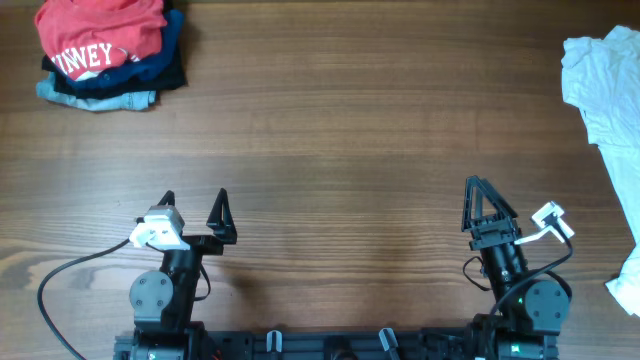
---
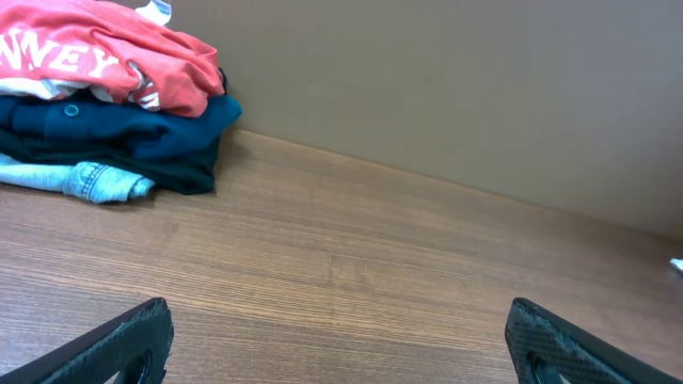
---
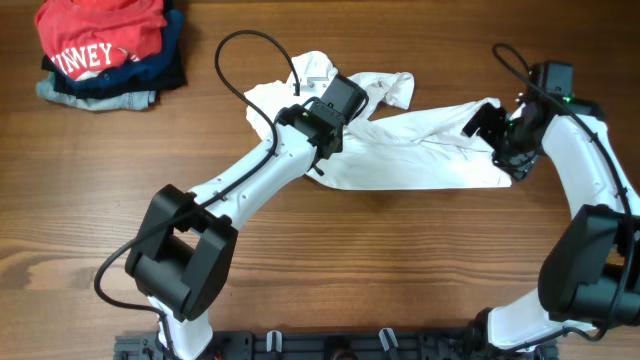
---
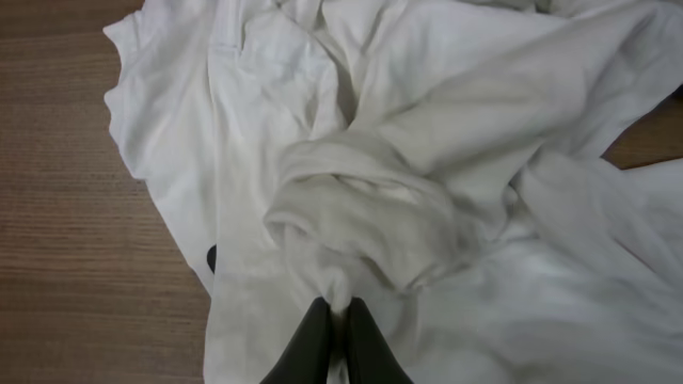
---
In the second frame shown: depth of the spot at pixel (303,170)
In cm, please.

53.5

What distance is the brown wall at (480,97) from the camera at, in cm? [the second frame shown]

58.6

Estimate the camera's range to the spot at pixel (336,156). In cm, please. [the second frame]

61.6

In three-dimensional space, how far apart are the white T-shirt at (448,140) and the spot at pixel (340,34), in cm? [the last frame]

8.1

